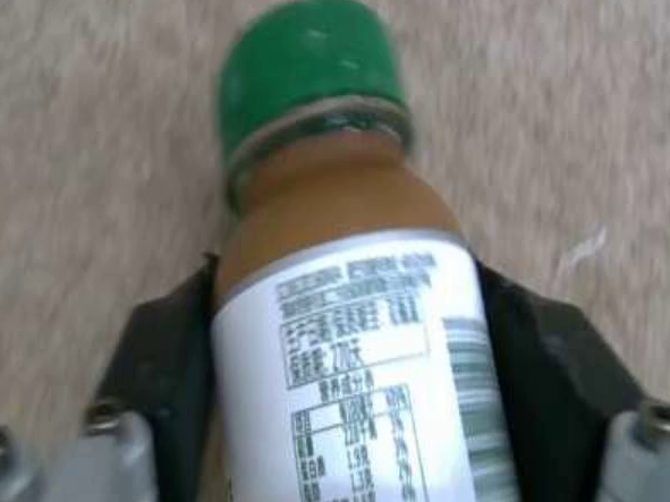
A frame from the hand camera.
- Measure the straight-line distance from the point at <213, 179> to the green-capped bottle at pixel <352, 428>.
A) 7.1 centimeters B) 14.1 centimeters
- A
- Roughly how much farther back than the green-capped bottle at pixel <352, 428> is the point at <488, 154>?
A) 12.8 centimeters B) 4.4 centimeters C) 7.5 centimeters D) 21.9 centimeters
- C
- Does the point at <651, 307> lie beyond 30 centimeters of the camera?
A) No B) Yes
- A
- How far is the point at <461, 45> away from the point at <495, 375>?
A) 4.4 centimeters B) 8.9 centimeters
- B
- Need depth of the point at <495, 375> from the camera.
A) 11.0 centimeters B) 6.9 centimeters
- A
